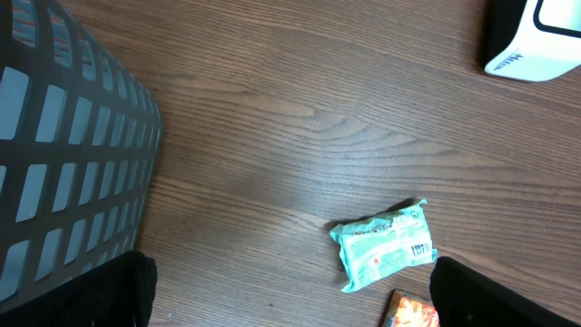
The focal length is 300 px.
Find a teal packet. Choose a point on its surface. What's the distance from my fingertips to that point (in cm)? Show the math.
Where the fingertips would meet: at (288, 268), depth ≈ 9.5 cm
Teal packet: at (386, 241), depth ≈ 33.4 cm
Forward = object depth − fingertip depth = 33.4 − 9.5 = 23.9 cm
Right of the fingertips ≈ 10.8 cm
Down from the fingertips ≈ 5.3 cm
Distance = √(forward² + right² + down²) = √(23.9² + 10.8² + 5.3²) = 26.8 cm
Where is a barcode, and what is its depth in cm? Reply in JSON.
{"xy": [420, 249], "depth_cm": 34.3}
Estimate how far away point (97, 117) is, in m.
0.171
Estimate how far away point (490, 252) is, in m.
0.372
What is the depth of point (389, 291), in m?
0.362
